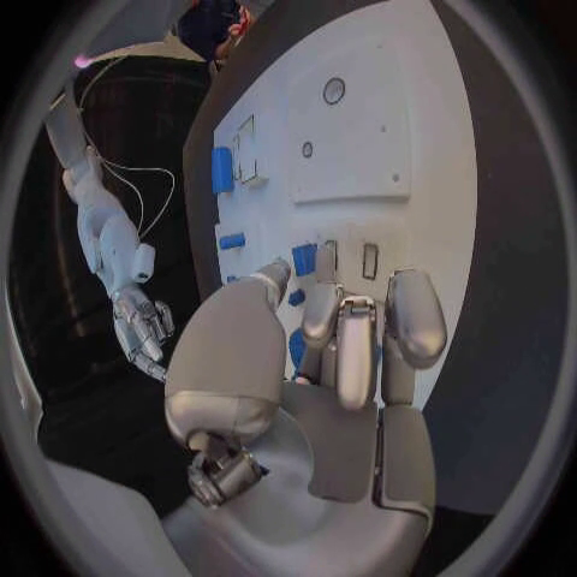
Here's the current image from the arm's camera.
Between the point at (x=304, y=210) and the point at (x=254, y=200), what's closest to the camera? Going with the point at (x=304, y=210).
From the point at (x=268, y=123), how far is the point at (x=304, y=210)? Straight line: 10.3 cm.
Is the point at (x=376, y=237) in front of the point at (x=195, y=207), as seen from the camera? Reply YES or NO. YES
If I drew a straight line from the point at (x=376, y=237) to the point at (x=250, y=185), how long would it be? The distance is about 17.6 cm.
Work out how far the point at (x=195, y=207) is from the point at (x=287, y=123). 39.7 cm
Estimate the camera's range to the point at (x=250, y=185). I'd estimate 20.7 cm.
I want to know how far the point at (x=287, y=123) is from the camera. Around 13.7 cm.
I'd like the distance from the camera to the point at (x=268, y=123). Estimated at 15.5 cm.
